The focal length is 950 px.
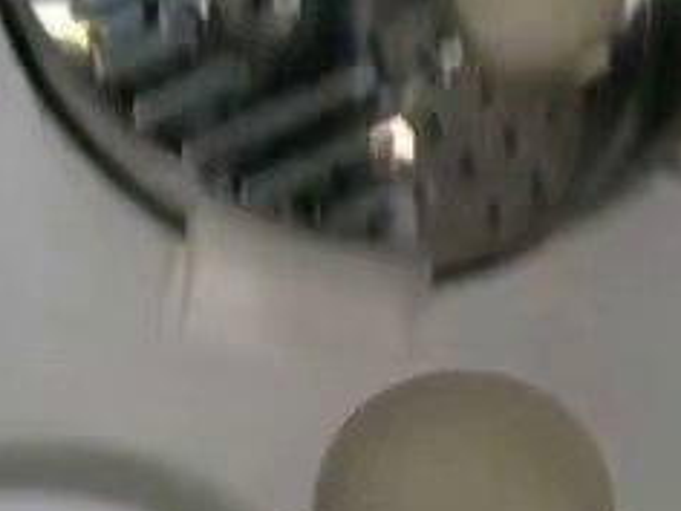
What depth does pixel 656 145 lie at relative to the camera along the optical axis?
346mm

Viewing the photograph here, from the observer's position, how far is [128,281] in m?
0.51

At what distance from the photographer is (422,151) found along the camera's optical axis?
0.40 m

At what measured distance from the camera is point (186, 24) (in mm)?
386

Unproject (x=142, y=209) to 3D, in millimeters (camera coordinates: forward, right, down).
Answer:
(514, -103, -23)

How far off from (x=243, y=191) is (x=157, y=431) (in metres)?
0.17

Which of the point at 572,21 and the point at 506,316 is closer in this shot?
the point at 572,21

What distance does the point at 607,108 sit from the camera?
392 mm

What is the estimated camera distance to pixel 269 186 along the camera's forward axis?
38.3 cm

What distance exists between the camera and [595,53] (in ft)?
1.30

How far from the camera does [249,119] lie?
38.6 centimetres

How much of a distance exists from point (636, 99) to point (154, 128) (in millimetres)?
192

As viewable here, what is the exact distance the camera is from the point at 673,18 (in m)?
0.37

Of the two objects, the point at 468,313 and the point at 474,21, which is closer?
the point at 474,21

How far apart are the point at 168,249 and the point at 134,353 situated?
2.30 inches

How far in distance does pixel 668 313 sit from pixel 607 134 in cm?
22.8

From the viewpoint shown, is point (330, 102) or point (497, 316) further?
point (497, 316)

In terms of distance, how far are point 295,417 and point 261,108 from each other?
0.632 feet

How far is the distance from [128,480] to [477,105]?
259mm

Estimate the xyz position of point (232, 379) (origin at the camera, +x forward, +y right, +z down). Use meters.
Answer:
(0.510, -0.057, 0.067)

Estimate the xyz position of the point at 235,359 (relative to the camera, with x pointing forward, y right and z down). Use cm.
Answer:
(51.2, -5.5, 5.6)
